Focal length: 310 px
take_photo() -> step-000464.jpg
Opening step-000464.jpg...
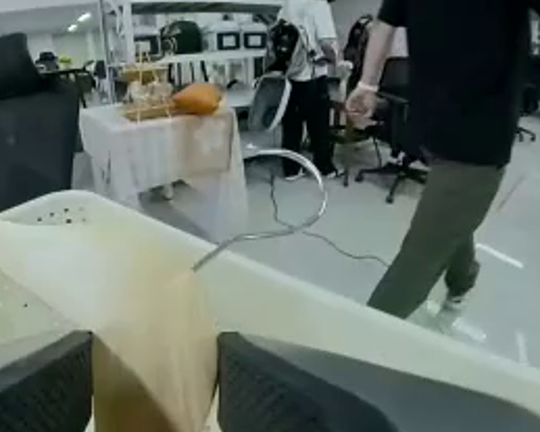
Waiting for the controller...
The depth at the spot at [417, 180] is 2.49m.
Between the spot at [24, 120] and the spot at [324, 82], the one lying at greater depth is the spot at [324, 82].
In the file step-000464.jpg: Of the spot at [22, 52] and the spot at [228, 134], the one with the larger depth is the spot at [228, 134].
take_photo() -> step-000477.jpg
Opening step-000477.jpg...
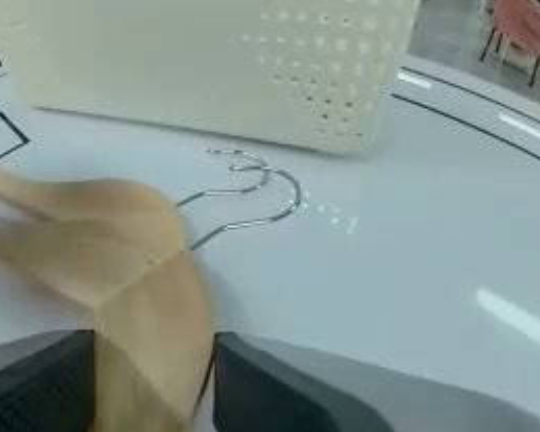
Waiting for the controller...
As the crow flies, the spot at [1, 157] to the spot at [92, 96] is 0.10m.
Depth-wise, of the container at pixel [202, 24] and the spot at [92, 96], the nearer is the container at pixel [202, 24].
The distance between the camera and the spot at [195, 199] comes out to 0.18m.
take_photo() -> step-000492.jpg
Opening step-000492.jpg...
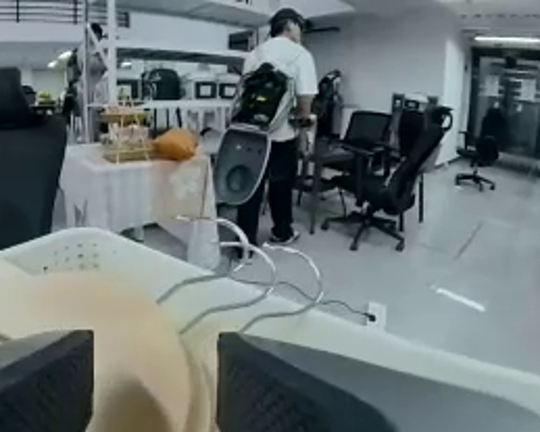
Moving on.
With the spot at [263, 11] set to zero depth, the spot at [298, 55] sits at -0.62m.
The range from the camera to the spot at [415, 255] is 2.45m.
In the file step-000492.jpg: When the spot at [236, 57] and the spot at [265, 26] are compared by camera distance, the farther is the spot at [265, 26].
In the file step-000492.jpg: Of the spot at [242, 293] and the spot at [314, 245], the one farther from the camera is the spot at [314, 245].
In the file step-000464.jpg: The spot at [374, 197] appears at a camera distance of 2.37m.
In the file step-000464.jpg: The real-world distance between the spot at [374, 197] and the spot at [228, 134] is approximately 1.33m.
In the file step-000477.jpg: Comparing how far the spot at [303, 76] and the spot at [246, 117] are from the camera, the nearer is the spot at [303, 76].
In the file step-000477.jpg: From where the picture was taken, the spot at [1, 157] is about 0.20m away.
